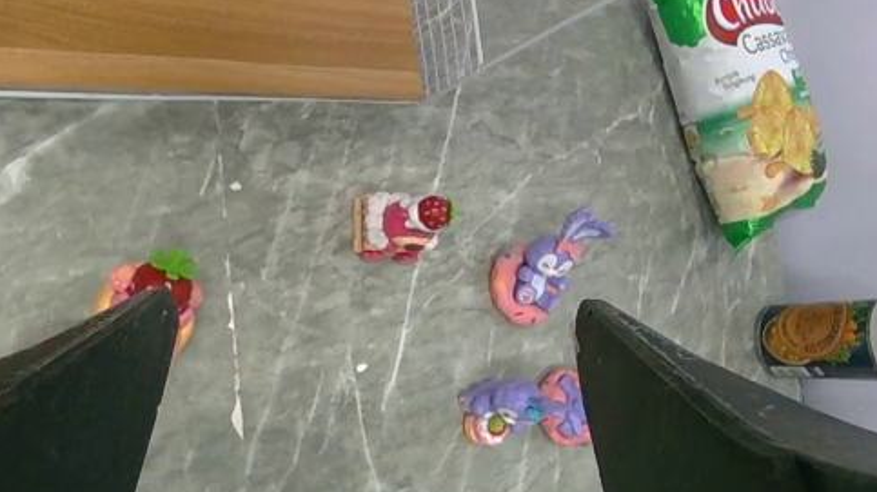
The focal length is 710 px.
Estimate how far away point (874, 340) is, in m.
0.623
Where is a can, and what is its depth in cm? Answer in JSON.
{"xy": [834, 340], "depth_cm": 64.1}
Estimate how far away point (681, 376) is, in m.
0.098
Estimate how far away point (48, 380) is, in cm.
9.8
